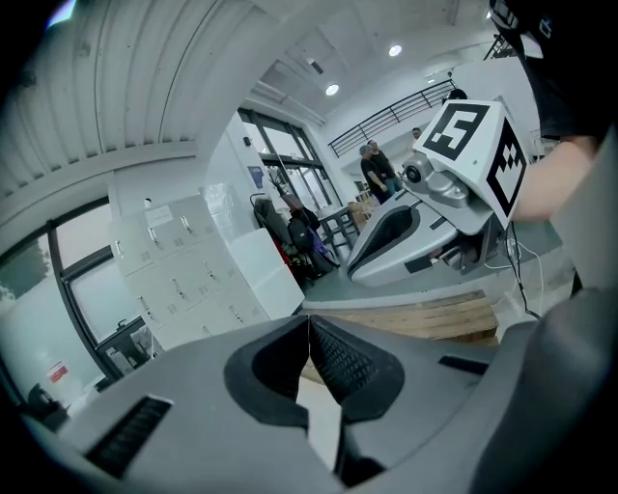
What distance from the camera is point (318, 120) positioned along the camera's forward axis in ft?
16.843

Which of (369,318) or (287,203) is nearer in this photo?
(369,318)

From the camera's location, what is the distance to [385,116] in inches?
164.48

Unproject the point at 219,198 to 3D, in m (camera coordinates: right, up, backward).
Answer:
(-0.979, 0.504, -1.449)

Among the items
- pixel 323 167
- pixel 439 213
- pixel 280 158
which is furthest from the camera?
pixel 323 167

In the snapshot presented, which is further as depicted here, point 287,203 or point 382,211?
point 287,203

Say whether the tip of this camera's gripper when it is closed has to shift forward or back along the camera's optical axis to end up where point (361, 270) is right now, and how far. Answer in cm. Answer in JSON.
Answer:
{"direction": "forward", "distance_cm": 2.8}

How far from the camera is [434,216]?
0.327ft

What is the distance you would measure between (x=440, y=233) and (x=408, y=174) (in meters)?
0.065

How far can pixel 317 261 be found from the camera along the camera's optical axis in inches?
88.89

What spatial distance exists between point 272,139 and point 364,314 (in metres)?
4.566

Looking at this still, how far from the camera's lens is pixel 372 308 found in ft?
4.119

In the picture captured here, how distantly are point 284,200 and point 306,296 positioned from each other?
1.360 metres

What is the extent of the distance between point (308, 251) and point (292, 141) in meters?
4.173

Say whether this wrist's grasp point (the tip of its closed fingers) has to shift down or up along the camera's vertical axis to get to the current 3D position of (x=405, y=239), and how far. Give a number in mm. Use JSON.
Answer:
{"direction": "up", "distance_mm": 57}

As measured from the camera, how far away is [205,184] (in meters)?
1.713

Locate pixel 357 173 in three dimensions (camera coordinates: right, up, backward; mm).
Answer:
(2381, 3391, -6464)

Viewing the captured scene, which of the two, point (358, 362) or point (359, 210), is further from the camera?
point (359, 210)

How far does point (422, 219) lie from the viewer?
0.109 metres

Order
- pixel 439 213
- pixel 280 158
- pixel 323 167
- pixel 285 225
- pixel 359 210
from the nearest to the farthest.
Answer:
1. pixel 439 213
2. pixel 285 225
3. pixel 280 158
4. pixel 359 210
5. pixel 323 167

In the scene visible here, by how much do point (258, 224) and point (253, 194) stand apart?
0.464 metres

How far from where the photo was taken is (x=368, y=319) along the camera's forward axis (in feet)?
3.764

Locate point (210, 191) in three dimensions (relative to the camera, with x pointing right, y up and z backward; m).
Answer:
(-1.059, 0.564, -1.368)

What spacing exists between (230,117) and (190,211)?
1191 millimetres

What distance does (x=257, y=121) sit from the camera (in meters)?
3.201

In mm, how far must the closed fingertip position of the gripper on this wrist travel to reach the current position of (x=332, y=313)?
1519

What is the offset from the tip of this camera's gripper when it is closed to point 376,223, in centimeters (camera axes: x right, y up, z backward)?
(6.7, 7.6, -4.4)
